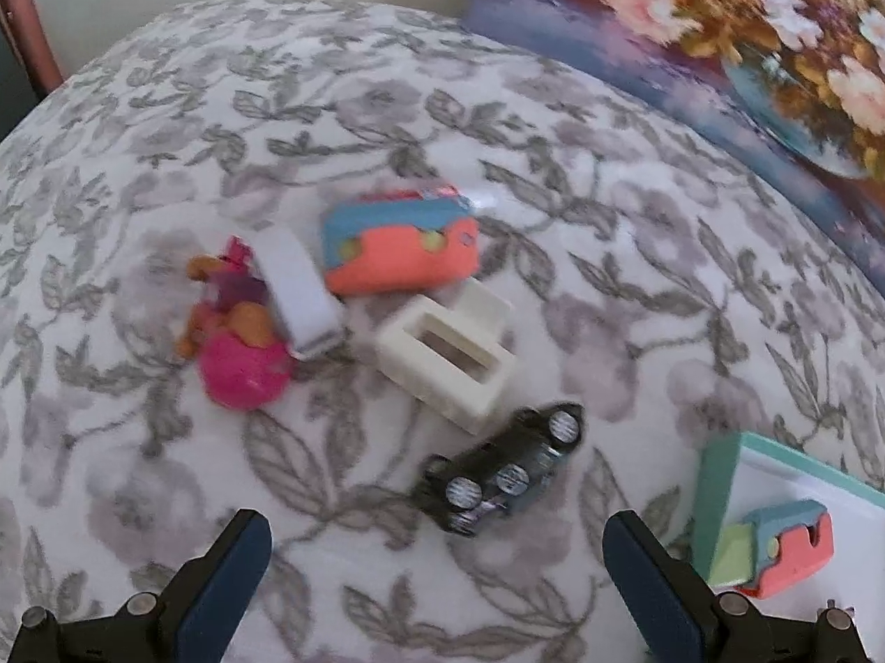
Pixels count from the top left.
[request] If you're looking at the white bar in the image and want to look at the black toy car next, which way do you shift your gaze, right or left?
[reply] right
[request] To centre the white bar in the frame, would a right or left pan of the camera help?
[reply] left
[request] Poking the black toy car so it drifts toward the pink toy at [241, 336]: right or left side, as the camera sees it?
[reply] right
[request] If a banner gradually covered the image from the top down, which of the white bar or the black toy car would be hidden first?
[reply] the white bar
